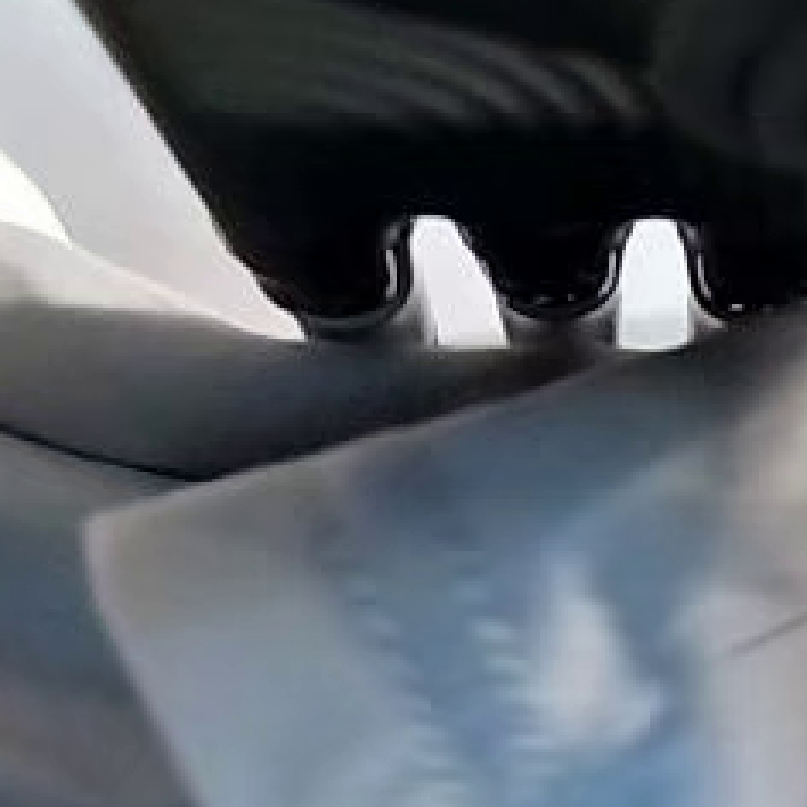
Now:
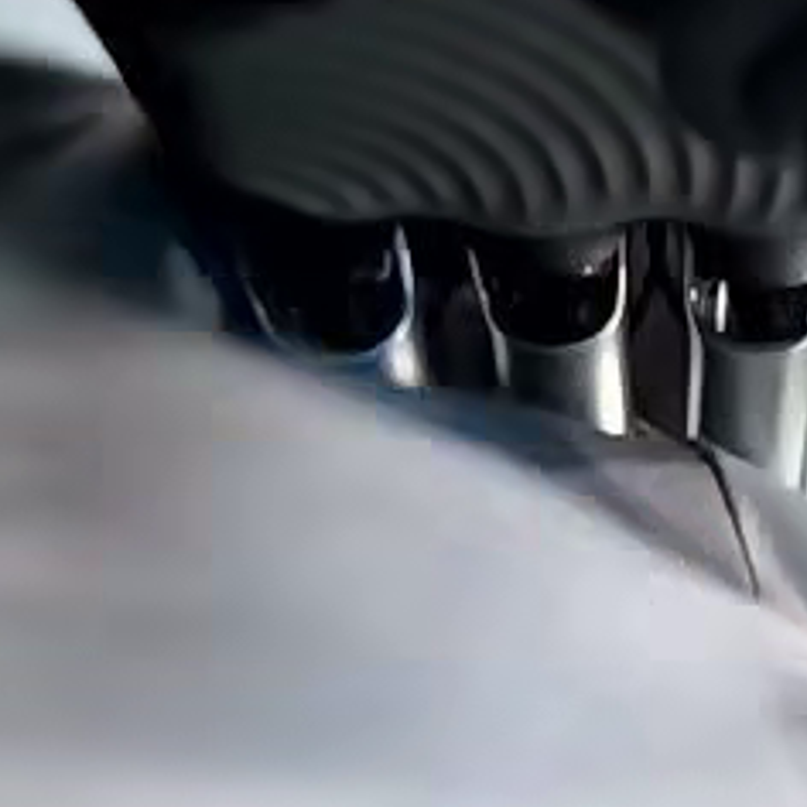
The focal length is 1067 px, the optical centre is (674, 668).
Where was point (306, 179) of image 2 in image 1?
on the gripper
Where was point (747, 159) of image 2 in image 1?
on the gripper
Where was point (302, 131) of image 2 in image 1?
on the gripper
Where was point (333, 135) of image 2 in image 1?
on the gripper
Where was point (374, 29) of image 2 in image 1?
on the gripper
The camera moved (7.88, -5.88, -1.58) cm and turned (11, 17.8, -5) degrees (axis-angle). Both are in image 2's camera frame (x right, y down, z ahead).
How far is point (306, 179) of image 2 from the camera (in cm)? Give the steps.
In image 1: it moves with the camera, so can't triangulate
Depth by eye ~ 8.8 cm
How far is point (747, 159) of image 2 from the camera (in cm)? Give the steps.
In image 1: it moves with the camera, so can't triangulate
Depth by eye ~ 7.4 cm
